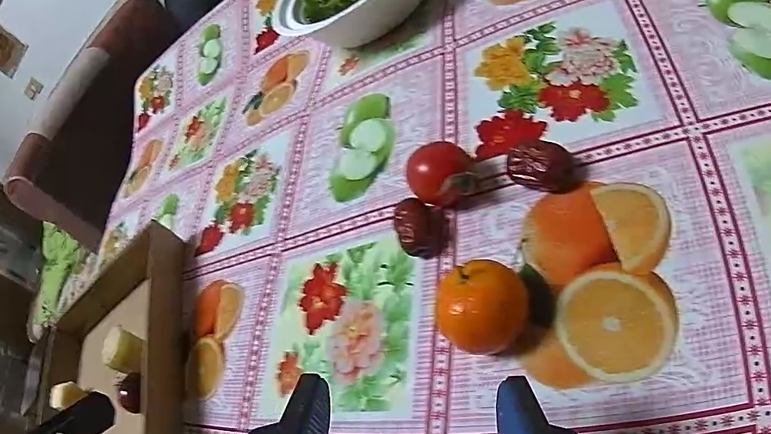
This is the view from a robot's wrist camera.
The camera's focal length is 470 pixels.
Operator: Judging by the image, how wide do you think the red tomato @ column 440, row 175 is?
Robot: 0.031 meters
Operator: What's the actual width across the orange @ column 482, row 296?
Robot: 0.034 meters
